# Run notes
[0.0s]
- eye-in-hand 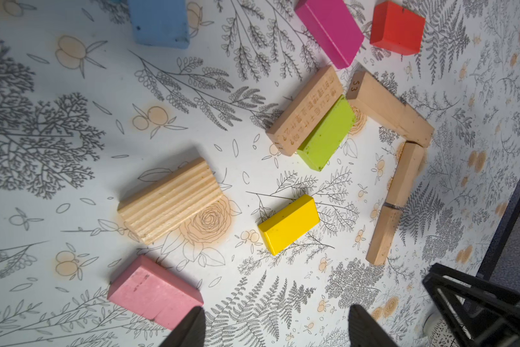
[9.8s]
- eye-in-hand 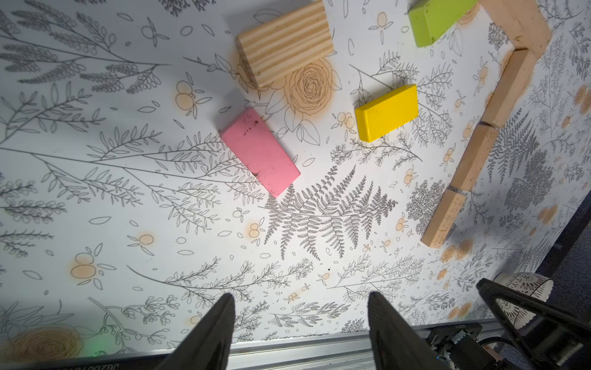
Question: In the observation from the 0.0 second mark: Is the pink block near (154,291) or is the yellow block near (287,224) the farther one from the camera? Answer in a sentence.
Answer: It's the yellow block.

